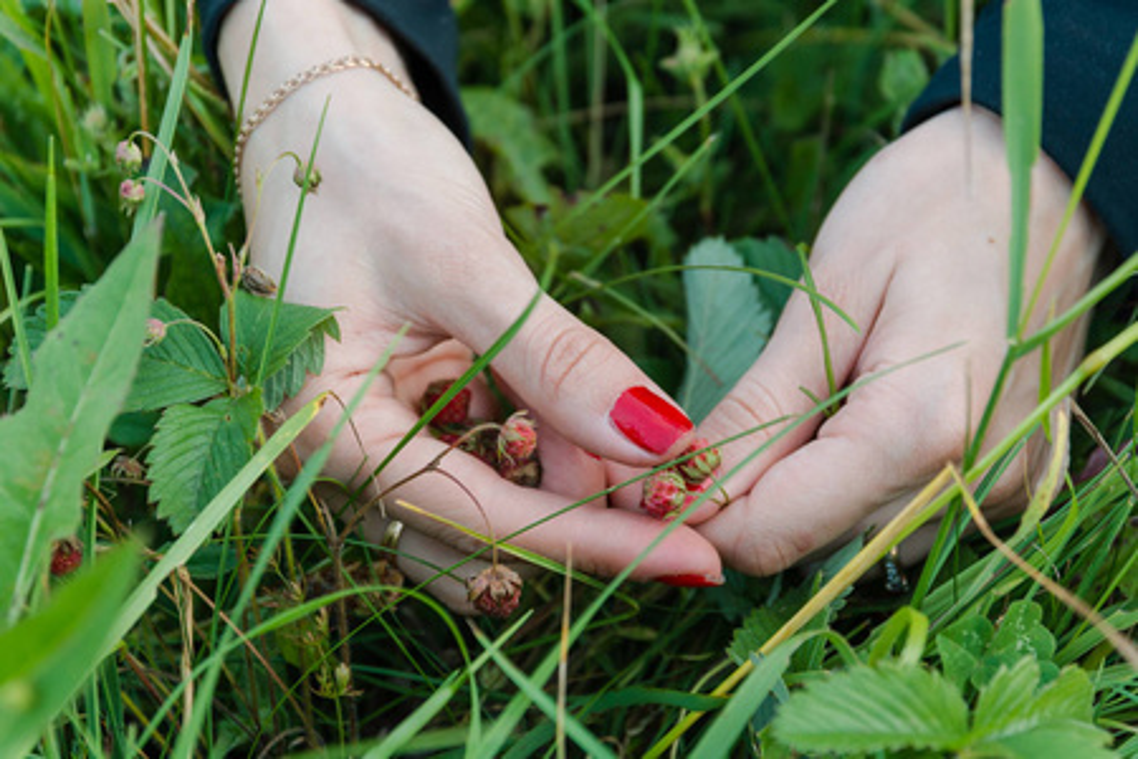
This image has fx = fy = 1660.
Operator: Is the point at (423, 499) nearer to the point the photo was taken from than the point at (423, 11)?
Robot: Yep.
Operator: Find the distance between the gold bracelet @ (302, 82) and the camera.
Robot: That's 44.8 centimeters.
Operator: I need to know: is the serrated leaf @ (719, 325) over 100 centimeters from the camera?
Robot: Nope.
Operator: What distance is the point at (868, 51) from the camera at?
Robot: 59.7 centimeters from the camera.
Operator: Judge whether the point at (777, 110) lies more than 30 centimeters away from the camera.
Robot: Yep.
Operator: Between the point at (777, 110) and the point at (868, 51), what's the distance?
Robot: My estimate is 3.9 centimeters.
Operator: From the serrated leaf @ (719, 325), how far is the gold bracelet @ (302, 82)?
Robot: Looks like 13.9 centimeters.
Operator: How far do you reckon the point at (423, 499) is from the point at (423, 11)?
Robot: 17.8 centimeters
